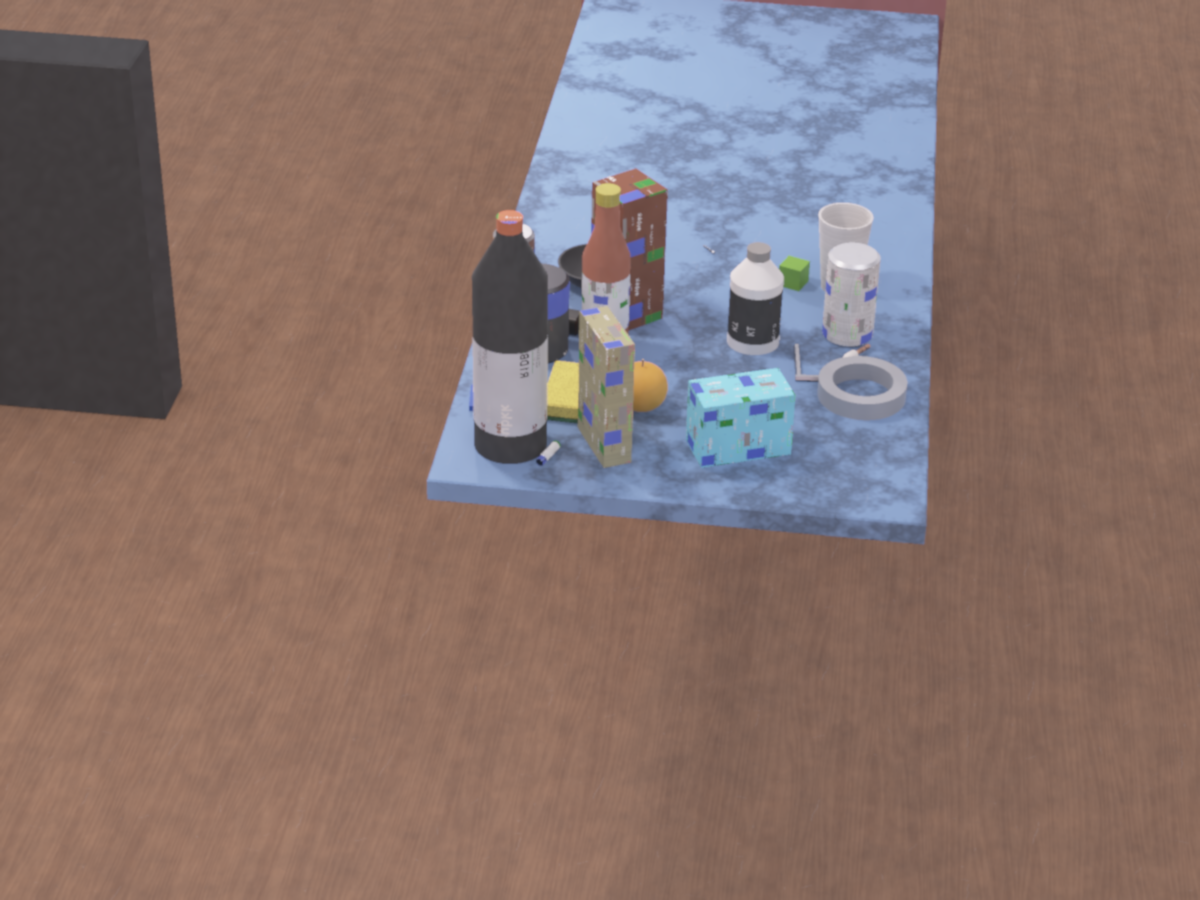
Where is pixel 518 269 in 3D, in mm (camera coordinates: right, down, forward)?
(-93, -205, 2678)

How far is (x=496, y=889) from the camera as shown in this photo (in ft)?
11.335

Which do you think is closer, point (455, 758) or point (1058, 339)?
point (455, 758)

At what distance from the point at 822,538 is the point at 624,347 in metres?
1.530

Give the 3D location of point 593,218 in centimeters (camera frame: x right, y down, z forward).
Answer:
(-0.8, -29.6, 302.0)

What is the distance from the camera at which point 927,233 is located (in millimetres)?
3293

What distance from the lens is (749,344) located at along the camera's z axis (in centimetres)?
301.4

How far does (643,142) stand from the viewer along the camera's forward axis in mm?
3505

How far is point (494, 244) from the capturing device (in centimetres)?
268.2

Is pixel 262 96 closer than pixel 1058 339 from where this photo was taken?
No

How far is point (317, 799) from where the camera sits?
360.5cm

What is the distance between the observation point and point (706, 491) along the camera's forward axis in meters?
2.773

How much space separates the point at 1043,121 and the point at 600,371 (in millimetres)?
3067

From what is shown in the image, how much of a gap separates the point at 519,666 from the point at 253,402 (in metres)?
0.937

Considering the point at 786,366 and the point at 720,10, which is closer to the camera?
the point at 786,366

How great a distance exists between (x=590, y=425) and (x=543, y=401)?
0.233 ft

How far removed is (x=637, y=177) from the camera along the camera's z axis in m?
3.006
